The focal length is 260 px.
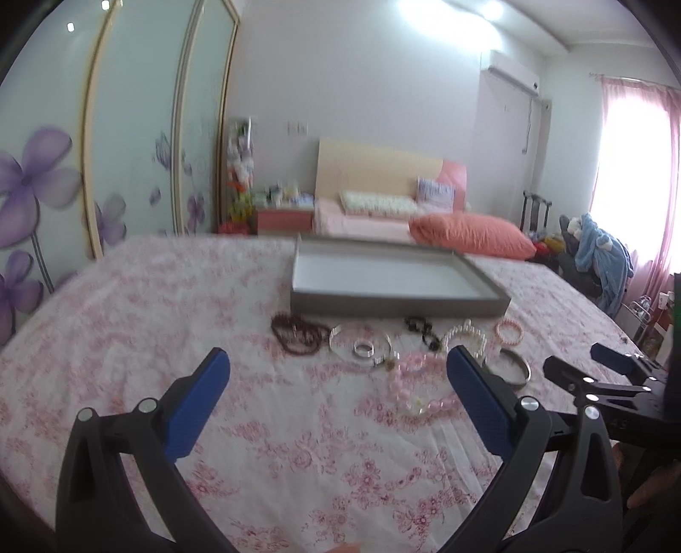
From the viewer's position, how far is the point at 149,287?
30.9 centimetres

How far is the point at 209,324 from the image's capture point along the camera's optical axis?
26.6 centimetres

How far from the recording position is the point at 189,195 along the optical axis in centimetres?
148.3

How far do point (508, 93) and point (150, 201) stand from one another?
3.413 metres

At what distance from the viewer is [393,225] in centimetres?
180.4

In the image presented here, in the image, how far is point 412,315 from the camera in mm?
324

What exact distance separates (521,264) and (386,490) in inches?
27.15

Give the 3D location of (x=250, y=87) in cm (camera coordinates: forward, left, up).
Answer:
(172.9, 77.6, 164.4)

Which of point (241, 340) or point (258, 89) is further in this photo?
point (258, 89)

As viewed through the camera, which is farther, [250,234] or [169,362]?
[250,234]

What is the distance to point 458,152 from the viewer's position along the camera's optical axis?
2.222 m

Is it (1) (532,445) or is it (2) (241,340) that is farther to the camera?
(2) (241,340)

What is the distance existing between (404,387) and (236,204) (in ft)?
6.977

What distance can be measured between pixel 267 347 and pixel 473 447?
8.52 inches

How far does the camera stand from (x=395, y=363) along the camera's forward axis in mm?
251

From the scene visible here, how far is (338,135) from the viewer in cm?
205.3

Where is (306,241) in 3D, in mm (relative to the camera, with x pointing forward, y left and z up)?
(472, 60, 65)
